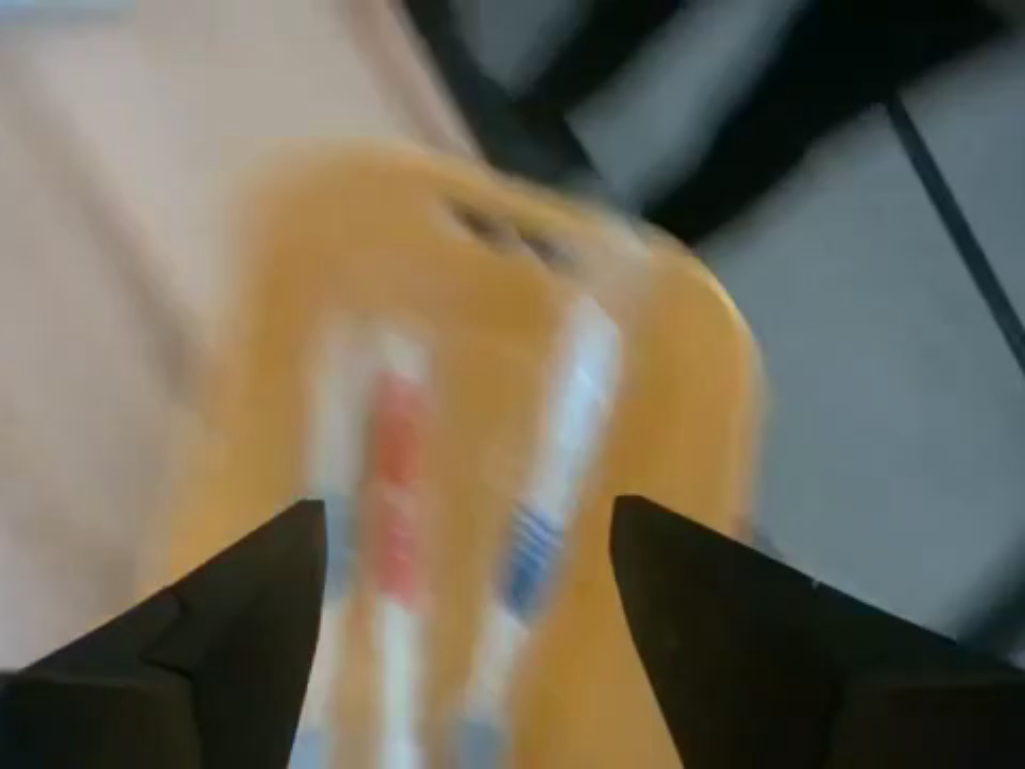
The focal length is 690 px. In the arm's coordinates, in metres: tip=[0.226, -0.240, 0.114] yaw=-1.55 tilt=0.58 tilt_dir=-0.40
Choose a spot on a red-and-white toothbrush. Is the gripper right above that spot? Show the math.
Red-and-white toothbrush: at (393, 503)
Going straight down, the gripper lands at: (354, 512)
Error right in the image ≈ 0.013 m
Error up in the image ≈ 0.003 m
Image right, in the arm's axes = (cos(yaw), sin(yaw)) = (cos(-1.55), sin(-1.55)) = (0.021, -1.000)
Image up, in the arm's axes = (-sin(yaw), cos(yaw)) = (1.000, 0.021)
Move = error right * image right + error up * image up = 0.013 * (0.021, -1.000) + 0.003 * (1.000, 0.021) = (0.003, -0.013) m
New position = tip + move = (0.226, -0.240) + (0.003, -0.013) = (0.229, -0.253) m
Length of the move = sqrt(0.003^2 + (-0.013)^2) = 0.013 m
Lined up (within 0.02 m)? 0.013 < 0.02, so yes
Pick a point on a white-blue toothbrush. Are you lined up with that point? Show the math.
White-blue toothbrush: at (549, 503)
Going straight down, the gripper lands at: (354, 512)
Error right in the image ≈ 0.057 m
Error up in the image ≈ 0.003 m
Image right, in the arm's axes = (cos(yaw), sin(yaw)) = (cos(-1.55), sin(-1.55)) = (0.021, -1.000)
Image up, in the arm's axes = (-sin(yaw), cos(yaw)) = (1.000, 0.021)
Move = error right * image right + error up * image up = 0.057 * (0.021, -1.000) + 0.003 * (1.000, 0.021) = (0.004, -0.057) m
New position = tip + move = (0.226, -0.240) + (0.004, -0.057) = (0.230, -0.297) m
Length of the move = sqrt(0.004^2 + (-0.057)^2) = 0.057 m
Lined up (within 0.02 m)? 0.057 >= 0.02, so no
